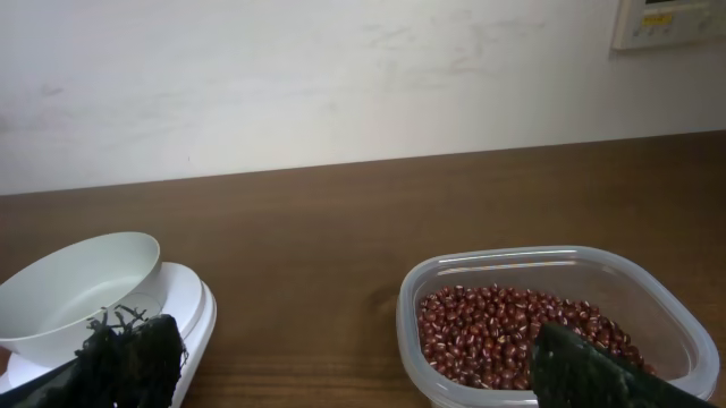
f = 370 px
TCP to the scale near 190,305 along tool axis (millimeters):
174
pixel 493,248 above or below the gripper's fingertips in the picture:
above
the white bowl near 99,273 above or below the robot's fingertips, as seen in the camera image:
above
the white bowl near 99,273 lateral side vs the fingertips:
left
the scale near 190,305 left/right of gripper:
left
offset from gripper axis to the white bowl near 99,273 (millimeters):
238 to the left and 124 down
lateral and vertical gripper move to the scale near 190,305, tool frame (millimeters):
146 to the left and 137 down
